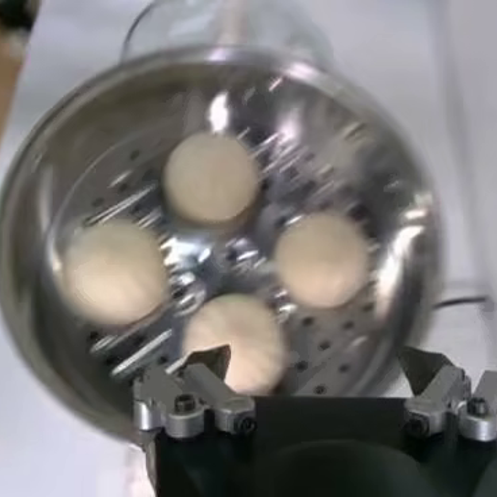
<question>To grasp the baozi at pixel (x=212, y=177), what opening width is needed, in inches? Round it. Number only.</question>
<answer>3</answer>
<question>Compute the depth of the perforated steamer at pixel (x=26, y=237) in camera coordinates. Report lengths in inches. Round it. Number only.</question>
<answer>12</answer>
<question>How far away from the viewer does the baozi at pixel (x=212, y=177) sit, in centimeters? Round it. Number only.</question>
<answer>35</answer>
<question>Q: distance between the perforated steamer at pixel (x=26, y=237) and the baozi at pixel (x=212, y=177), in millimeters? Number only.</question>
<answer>138</answer>
